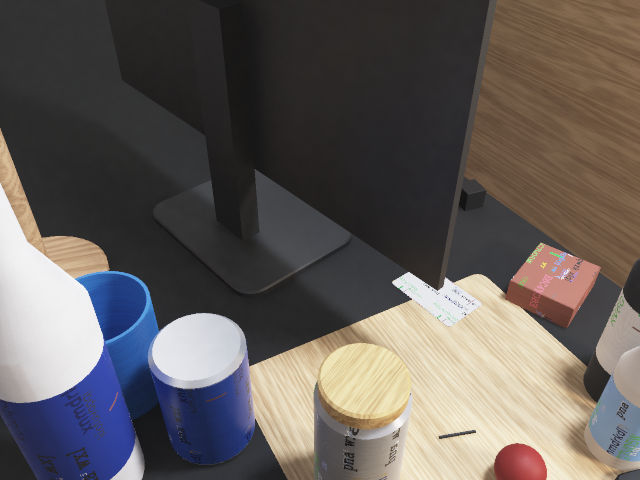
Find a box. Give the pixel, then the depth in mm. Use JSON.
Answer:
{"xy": [552, 284], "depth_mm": 617}

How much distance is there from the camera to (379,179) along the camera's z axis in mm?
505

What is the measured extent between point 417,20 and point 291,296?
335mm

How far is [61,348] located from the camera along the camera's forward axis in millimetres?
349

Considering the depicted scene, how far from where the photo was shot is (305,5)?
0.482 metres

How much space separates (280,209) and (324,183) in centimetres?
19.1

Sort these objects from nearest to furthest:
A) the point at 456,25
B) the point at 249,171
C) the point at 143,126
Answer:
the point at 456,25
the point at 249,171
the point at 143,126

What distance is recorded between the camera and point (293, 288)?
2.146 feet

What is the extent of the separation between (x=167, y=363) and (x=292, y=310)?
212 millimetres

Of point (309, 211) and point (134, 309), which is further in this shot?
point (309, 211)

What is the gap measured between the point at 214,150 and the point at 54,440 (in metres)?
0.360

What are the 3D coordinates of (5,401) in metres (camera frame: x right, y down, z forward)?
(-0.192, 0.099, 0.361)

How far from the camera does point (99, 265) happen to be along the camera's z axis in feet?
2.170

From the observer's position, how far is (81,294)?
370mm

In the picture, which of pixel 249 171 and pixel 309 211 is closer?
pixel 249 171

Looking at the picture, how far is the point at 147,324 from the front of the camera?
1.605ft

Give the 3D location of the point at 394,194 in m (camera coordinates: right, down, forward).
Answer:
(0.063, -0.038, 0.498)

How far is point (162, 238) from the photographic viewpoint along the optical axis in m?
0.721

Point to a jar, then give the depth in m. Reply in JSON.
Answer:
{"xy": [361, 414], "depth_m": 0.367}
